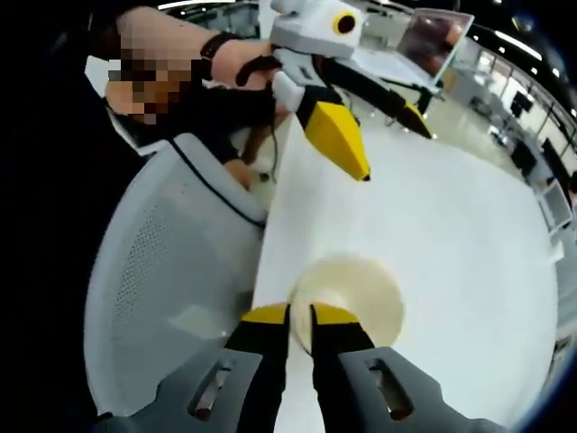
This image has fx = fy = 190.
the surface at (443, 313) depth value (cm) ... 20
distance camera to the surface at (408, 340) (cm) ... 19
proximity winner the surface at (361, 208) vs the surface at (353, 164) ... surface at (353, 164)
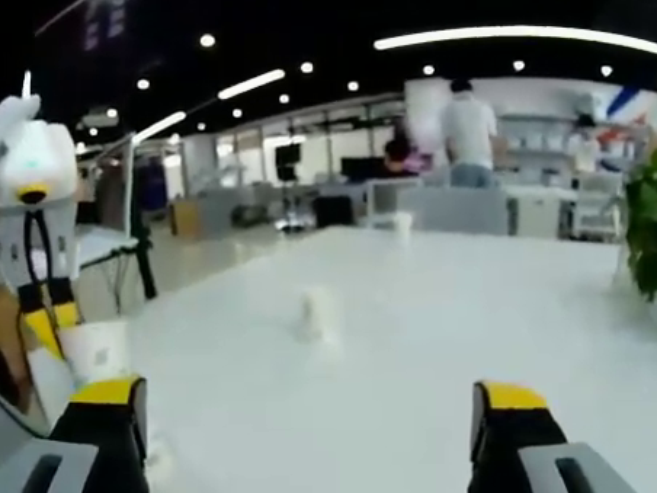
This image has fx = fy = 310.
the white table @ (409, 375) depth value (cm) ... 36
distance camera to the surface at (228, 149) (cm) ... 518
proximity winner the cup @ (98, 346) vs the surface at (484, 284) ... cup @ (98, 346)
